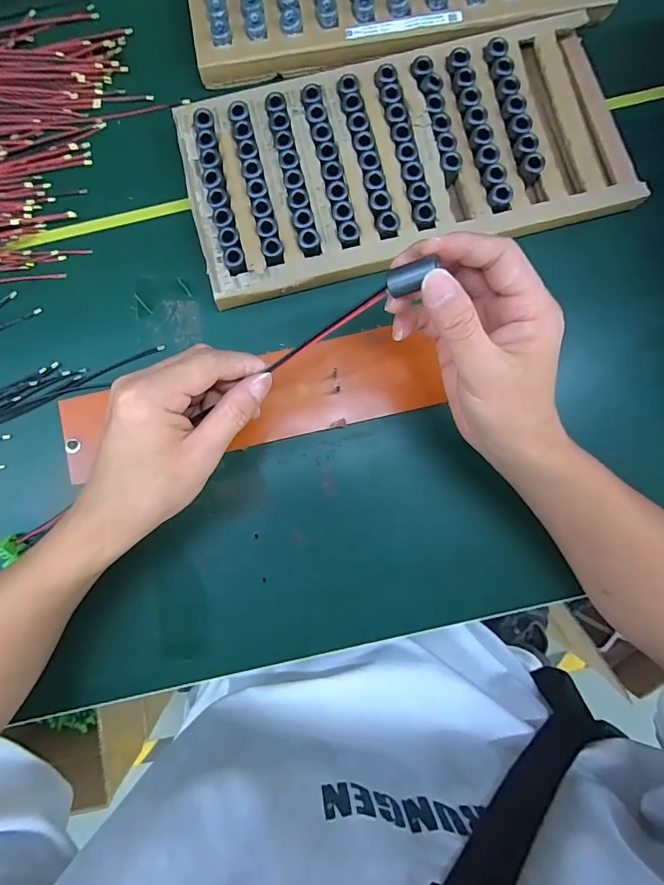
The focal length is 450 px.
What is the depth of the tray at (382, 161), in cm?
36.5
